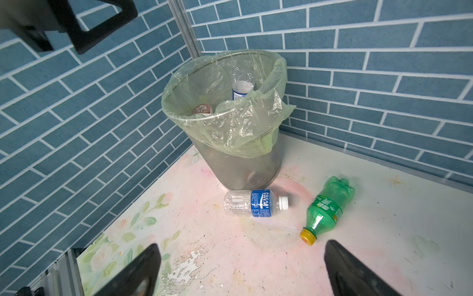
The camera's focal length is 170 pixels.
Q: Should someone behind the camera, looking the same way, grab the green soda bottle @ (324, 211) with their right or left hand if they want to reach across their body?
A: left
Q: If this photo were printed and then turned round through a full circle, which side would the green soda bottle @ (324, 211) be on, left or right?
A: right
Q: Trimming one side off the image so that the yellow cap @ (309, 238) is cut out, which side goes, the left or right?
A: right
